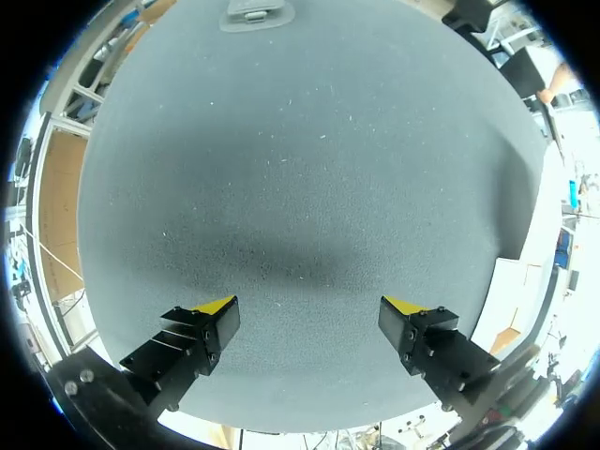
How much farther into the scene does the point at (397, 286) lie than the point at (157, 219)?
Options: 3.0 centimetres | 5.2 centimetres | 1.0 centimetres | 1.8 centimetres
3.0 centimetres
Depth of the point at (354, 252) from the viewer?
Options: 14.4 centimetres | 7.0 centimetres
14.4 centimetres
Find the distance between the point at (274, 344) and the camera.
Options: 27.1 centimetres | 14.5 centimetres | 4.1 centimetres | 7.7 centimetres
14.5 centimetres
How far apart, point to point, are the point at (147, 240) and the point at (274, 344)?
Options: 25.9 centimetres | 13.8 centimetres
13.8 centimetres
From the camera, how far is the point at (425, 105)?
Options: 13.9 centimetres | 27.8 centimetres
13.9 centimetres
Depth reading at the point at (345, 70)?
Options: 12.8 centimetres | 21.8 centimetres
12.8 centimetres
